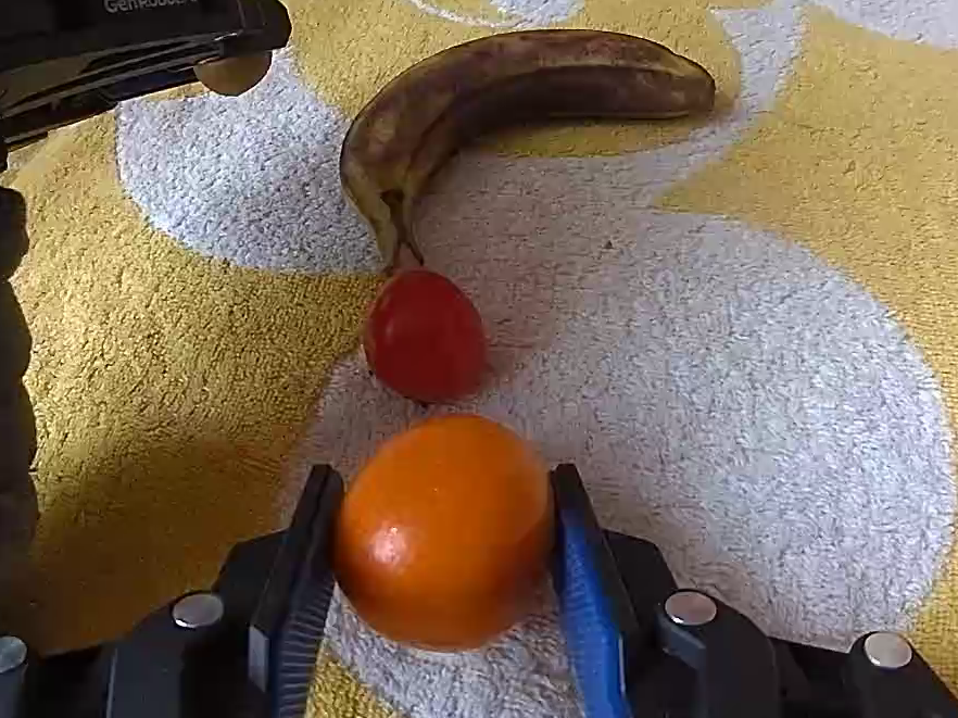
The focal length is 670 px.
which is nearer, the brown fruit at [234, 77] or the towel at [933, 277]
the towel

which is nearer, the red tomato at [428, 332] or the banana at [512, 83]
the red tomato

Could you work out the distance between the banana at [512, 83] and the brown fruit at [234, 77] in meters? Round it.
0.09 m

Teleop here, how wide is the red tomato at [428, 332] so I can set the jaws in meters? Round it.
0.03 m

